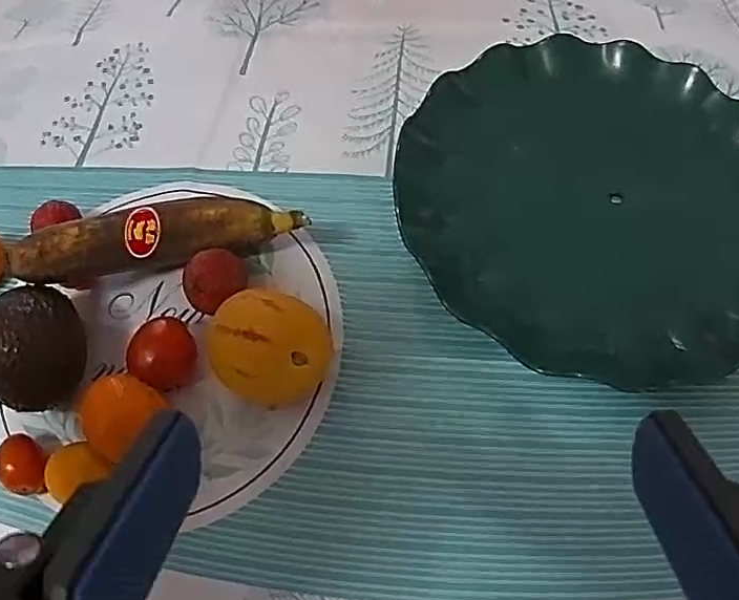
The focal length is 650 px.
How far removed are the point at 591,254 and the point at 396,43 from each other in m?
0.214

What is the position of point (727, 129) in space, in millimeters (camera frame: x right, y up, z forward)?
(223, 103, 345)

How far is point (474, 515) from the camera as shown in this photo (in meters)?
0.269

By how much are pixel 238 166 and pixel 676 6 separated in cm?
36.6

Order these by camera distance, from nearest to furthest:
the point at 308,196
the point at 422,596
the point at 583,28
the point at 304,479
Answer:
the point at 422,596 → the point at 304,479 → the point at 308,196 → the point at 583,28

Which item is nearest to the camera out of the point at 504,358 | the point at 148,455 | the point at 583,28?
the point at 148,455

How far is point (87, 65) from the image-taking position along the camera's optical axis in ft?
1.456

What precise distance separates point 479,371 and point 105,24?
416 millimetres

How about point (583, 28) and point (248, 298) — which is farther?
point (583, 28)

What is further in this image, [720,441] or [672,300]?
[672,300]

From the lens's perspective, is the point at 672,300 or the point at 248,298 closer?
the point at 248,298

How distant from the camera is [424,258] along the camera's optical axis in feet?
1.006

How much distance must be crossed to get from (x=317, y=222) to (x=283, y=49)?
160 millimetres

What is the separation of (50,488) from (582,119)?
35.7cm

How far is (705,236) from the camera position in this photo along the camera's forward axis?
31.7 centimetres

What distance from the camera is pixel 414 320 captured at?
12.57 inches

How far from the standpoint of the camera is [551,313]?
30.4 cm

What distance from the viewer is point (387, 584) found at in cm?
25.7

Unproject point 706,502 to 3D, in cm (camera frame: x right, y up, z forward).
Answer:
(5.0, -3.2, 8.4)

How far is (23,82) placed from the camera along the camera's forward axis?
0.443 m

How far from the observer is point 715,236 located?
0.316 m

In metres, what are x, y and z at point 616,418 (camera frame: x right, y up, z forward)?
(0.116, -0.058, 0.284)

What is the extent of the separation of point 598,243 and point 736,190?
0.100 meters
